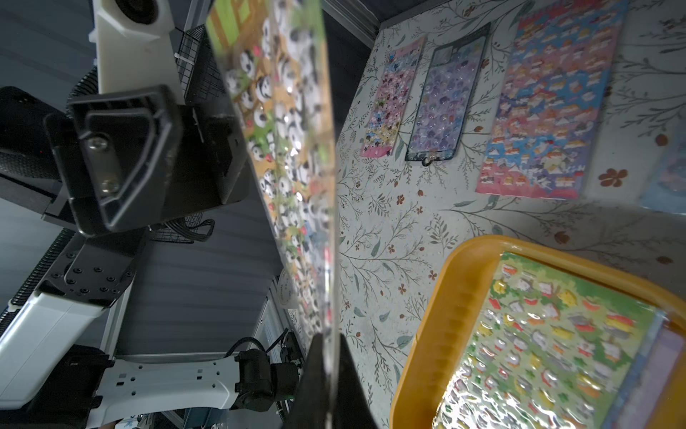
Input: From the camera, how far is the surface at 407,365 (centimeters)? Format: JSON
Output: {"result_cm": 25.7}
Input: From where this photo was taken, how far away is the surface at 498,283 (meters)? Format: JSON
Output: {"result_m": 0.240}
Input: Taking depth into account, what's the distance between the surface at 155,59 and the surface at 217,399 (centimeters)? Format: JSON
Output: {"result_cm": 47.2}
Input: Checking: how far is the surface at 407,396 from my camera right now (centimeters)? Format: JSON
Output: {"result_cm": 26.0}
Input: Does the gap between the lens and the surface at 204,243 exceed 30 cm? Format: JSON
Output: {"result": true}
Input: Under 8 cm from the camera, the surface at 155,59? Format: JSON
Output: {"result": false}
